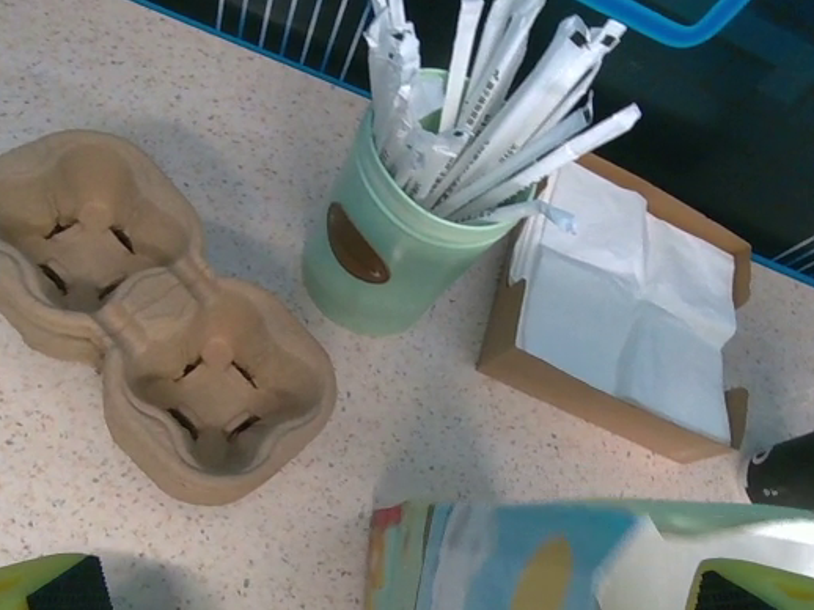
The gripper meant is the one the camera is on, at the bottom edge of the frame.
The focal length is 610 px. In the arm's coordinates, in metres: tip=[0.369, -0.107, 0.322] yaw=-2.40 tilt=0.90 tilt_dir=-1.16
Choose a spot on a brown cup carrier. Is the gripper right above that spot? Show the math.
Brown cup carrier: at (142, 310)
Where the gripper would land: (201, 594)
Error right in the picture ~ -0.053 m
Error up in the picture ~ 0.135 m
Picture right, in the arm's axes = (cos(yaw), sin(yaw)) = (cos(-2.40), sin(-2.40)) = (-0.737, -0.675)
Picture up, in the arm's axes = (-sin(yaw), cos(yaw)) = (0.675, -0.737)
Move = error right * picture right + error up * picture up = -0.053 * (-0.737, -0.675) + 0.135 * (0.675, -0.737) = (0.130, -0.064) m
Target = tip + move = (0.369, -0.107) + (0.130, -0.064) = (0.499, -0.171) m
Distance to move = sqrt(0.130**2 + (-0.064)**2) = 0.145 m
Lined up (within 0.02 m)? 0.145 >= 0.02, so no
